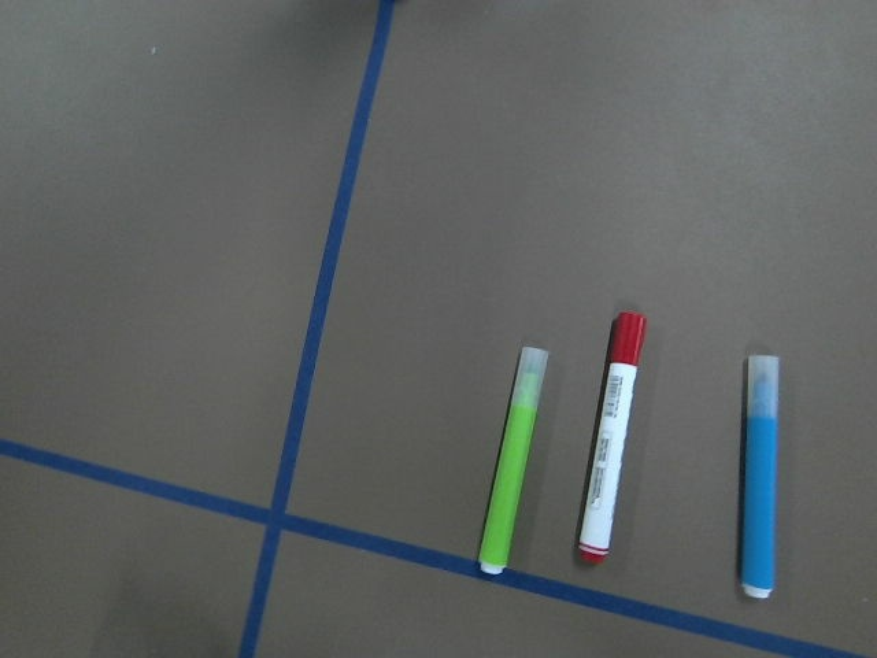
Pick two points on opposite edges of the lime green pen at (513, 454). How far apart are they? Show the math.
True size ≈ 13.2 cm
Opposite edges: (490, 574), (534, 348)
Size in pixels = √((534 − 490)² + (574 − 348)²) = 230 px
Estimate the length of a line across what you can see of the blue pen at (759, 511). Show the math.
True size ≈ 13.1 cm
Opposite edges: (756, 596), (765, 355)
Size in pixels = √((765 − 756)² + (596 − 355)²) = 241 px
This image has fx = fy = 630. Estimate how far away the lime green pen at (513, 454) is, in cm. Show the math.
Distance = focal length × true size / size in pixels = 630 × 13.2 / 230 = 36.2 cm
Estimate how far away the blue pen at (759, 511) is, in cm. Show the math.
Distance = focal length × true size / size in pixels = 630 × 13.1 / 241 = 34.2 cm
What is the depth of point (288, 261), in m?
0.413
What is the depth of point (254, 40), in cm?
43.7
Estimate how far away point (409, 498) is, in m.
0.383
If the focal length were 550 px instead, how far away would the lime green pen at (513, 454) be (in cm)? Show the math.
Distance = focal length × true size / size in pixels = 550 × 13.2 / 230 = 31.6 cm
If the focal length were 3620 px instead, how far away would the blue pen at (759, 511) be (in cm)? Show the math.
Distance = focal length × true size / size in pixels = 3620 × 13.1 / 241 = 196.8 cm
